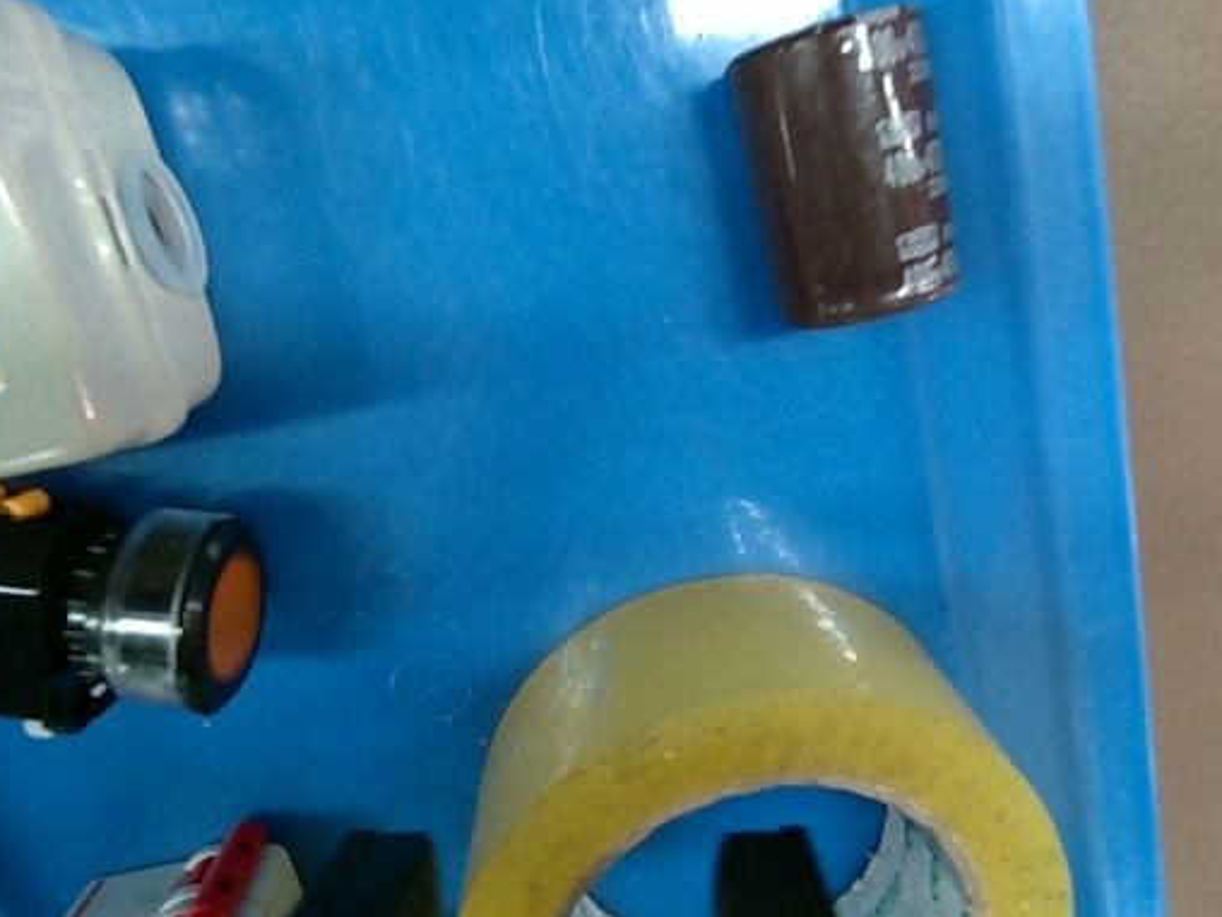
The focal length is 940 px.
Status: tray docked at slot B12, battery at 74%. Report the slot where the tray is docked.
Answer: Slot B12
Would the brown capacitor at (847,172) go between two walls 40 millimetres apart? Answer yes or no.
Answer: yes
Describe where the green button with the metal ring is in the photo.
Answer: The button with the metal ring is orange, not green, and it is at the left side of the photo.
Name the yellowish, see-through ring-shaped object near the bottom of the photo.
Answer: A roll of clear packing tape
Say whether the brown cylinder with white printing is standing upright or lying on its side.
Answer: It is lying on its side.
